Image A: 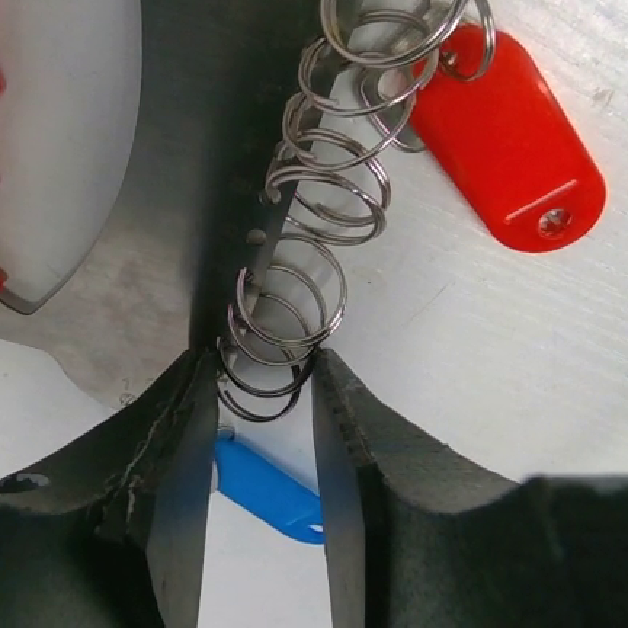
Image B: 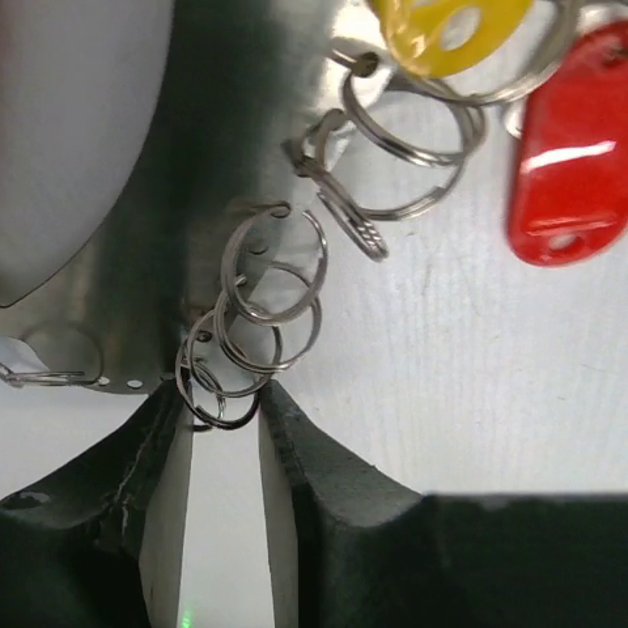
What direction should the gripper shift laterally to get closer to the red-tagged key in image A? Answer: Right
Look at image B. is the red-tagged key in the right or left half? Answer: Right
